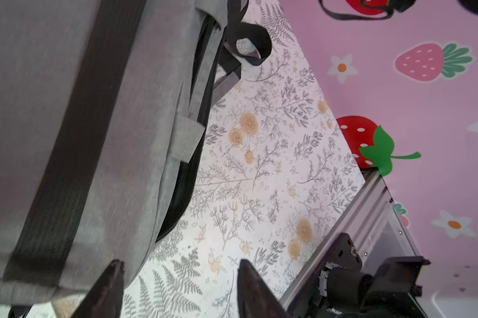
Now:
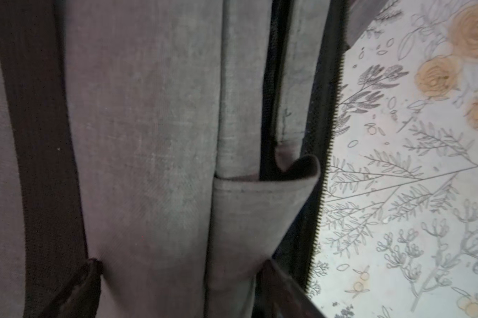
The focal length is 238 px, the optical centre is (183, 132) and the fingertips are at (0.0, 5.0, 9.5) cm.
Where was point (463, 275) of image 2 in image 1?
[242, 231]
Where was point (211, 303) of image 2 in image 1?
[167, 166]
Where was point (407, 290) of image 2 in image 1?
[221, 238]
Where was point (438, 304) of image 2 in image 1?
[232, 246]
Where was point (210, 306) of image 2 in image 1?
[167, 167]
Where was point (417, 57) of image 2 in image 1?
[229, 126]
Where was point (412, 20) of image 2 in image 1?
[228, 110]
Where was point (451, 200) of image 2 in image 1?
[239, 193]
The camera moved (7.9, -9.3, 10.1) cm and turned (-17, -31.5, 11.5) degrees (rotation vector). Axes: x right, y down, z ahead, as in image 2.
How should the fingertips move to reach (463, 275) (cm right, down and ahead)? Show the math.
In image 1: (242, 231)
Lens distortion: small
Corrected for the turn = (242, 231) rotated by (17, 31.5, -11.5) degrees = (430, 143)
Shift in y = 143 - 275 = -132 px
Pixels from centre = 143 - 132 = 11 px
Depth = (focal length × move down - pixels from centre × move ahead) / shift = (238 × (-9.3) - 11 × 10.1) / (-132) = (-2213.4 - 111.1) / (-132) = -2324.5 / (-132) = 17.6 cm
Right of the camera ≈ 20.8 cm
Down from the camera ≈ 9.9 cm
Offset = (right, down, depth) - fingertips = (20.8, 9.9, 17.6) - (0.0, 5.0, 9.5) = (20.8, 4.9, 8.1) cm
Is that point where the fingertips would close? no
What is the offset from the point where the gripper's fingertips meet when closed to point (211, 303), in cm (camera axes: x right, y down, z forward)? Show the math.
In image 1: (167, 166)
Lens distortion: small
Corrected for the turn = (167, 166) rotated by (17, 31.5, -11.5) degrees = (309, 81)
Shift in y = 81 - 303 = -222 px
Pixels from centre = 81 - 132 = -51 px
Depth = (focal length × move down - pixels from centre × move ahead) / shift = (238 × (-9.3) - (-51) × 10.1) / (-222) = (-2213.4 - (-515.1)) / (-222) = -1698.3 / (-222) = 7.6 cm
Right of the camera ≈ 0.9 cm
Down from the camera ≈ 5.2 cm
Offset = (right, down, depth) - fingertips = (0.9, 5.2, 7.6) - (0.0, 5.0, 9.5) = (0.9, 0.2, -1.9) cm
Is that point where the fingertips would close? yes
